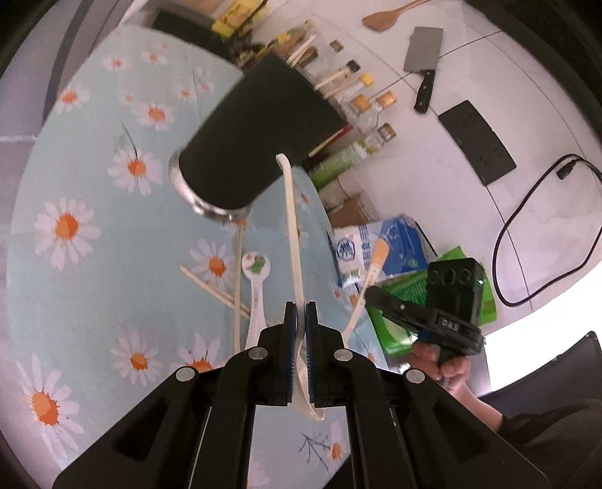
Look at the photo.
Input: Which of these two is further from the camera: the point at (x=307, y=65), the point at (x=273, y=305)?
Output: the point at (x=307, y=65)
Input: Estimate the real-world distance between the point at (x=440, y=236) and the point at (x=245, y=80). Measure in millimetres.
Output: 403 mm
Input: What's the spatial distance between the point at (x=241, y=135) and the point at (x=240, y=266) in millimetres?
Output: 128 mm
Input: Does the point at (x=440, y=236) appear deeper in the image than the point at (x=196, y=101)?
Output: yes
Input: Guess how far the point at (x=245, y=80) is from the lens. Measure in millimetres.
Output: 149 mm
